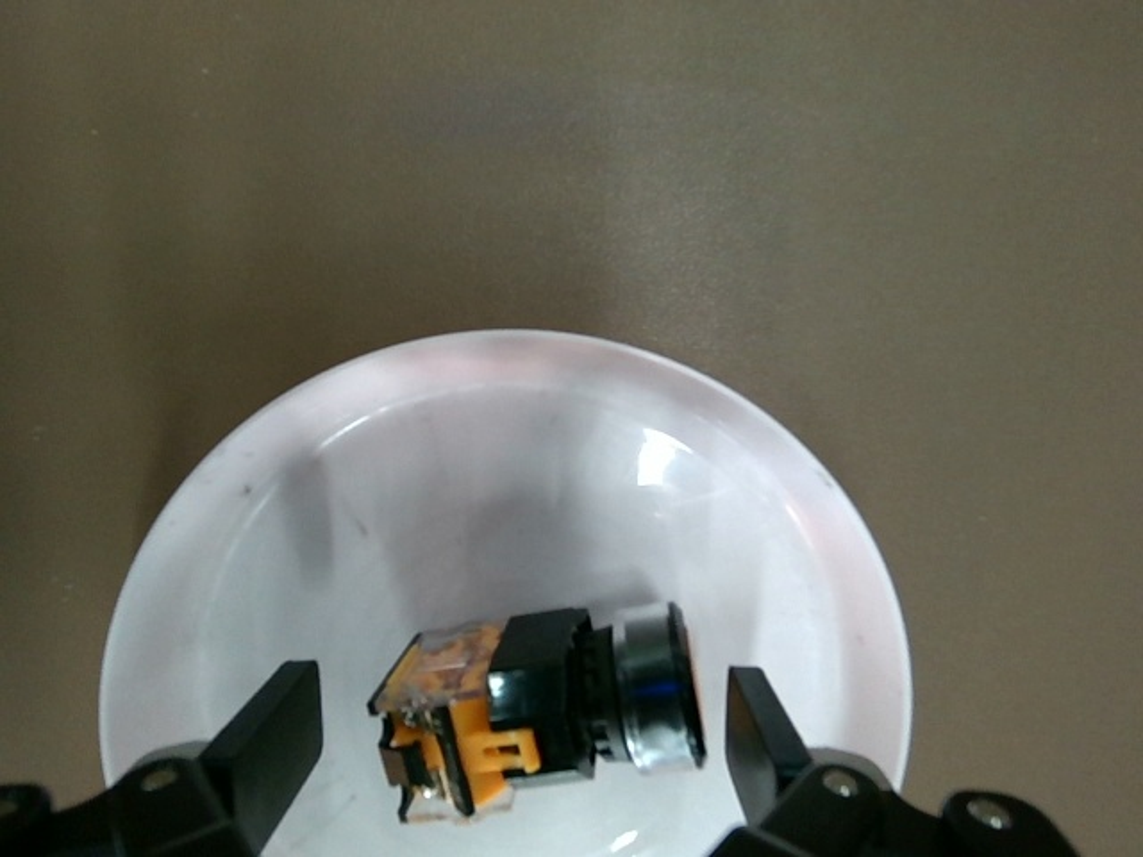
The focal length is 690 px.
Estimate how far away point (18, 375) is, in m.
0.157
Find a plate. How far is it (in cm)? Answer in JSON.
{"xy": [490, 474], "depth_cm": 16.5}
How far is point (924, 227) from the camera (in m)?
0.164
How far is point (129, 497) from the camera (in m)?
0.163
